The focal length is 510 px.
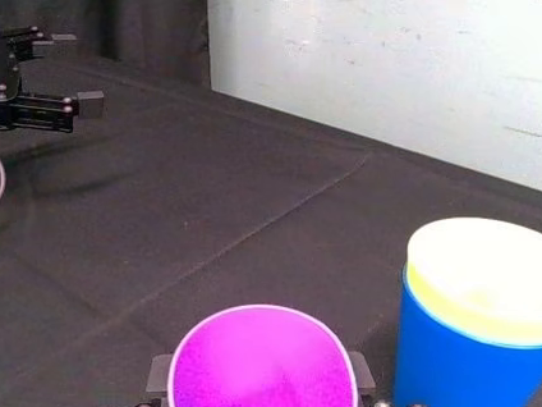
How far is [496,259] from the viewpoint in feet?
0.652

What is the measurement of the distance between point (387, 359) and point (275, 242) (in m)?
0.124

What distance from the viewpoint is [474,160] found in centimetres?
74.5

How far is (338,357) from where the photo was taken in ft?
0.548

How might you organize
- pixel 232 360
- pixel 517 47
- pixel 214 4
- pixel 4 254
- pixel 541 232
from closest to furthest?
pixel 232 360
pixel 4 254
pixel 541 232
pixel 517 47
pixel 214 4

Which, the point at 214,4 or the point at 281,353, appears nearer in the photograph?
the point at 281,353

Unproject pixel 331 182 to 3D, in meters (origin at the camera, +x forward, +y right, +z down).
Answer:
(0.447, 0.052, -0.017)

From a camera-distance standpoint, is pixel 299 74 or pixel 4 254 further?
pixel 299 74

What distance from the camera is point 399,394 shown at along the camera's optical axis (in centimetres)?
21.7

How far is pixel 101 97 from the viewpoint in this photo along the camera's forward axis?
353 millimetres

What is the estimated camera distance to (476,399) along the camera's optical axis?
7.25 inches

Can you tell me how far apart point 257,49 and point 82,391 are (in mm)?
801

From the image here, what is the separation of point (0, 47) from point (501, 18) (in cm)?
58.0

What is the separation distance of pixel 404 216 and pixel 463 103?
39.4 centimetres

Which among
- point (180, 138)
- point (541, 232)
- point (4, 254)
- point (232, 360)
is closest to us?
point (232, 360)

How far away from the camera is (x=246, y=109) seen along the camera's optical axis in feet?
1.976

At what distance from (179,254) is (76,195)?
0.126 meters

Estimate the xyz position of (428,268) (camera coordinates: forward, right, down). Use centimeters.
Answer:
(18.4, 5.6, 2.3)

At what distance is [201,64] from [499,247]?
2.429 feet

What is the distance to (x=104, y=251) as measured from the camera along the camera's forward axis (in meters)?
0.343

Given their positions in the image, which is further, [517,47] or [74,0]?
[74,0]

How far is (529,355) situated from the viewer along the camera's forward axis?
169mm

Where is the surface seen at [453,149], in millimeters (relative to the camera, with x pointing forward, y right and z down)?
(759, 260, -76)
